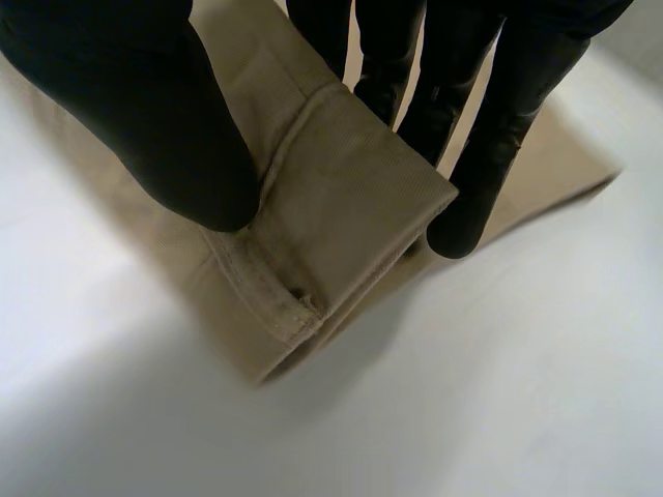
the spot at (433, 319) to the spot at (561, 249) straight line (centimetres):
11.3
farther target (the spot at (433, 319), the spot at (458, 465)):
spot at (433, 319)
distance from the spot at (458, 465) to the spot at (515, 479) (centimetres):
2.3
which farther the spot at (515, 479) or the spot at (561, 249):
spot at (561, 249)
